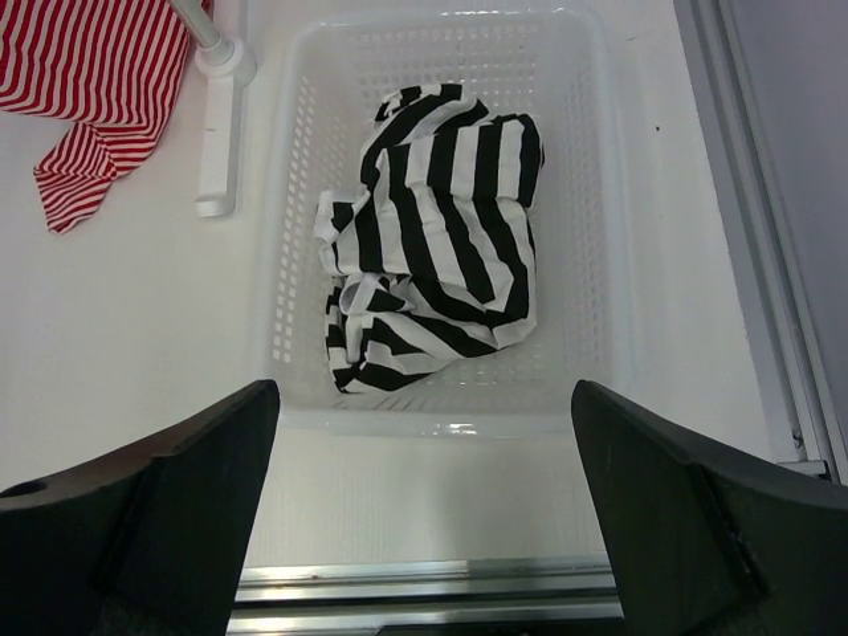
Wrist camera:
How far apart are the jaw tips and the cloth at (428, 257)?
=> 26.8 cm.
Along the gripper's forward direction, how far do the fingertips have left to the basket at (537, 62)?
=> 38.9 cm.
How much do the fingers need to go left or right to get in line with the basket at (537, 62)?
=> 9.9 cm right.
